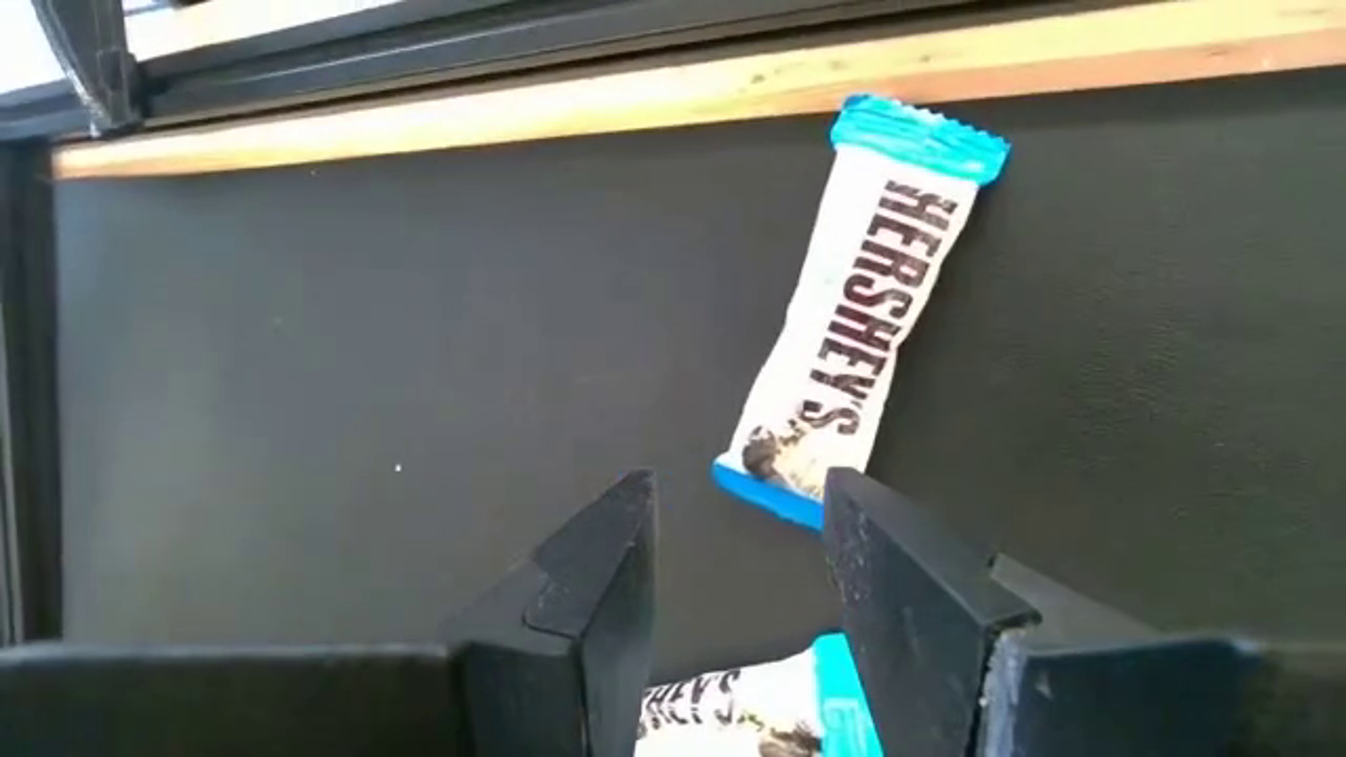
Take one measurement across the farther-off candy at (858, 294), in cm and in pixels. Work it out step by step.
Physical size ≈ 8.8 cm
Endpoints: (772, 510), (931, 114)
Size in pixels = √((931 − 772)² + (510 − 114)²) = 427 px
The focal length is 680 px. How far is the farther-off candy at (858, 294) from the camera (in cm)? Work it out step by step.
Depth = focal length × physical size / size in pixels = 680 × 8.8 / 427 = 14.0 cm
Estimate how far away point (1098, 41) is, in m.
0.123
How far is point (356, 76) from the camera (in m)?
0.199
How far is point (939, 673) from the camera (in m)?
0.068
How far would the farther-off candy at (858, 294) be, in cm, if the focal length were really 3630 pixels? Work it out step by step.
Depth = focal length × physical size / size in pixels = 3630 × 8.8 / 427 = 74.8 cm
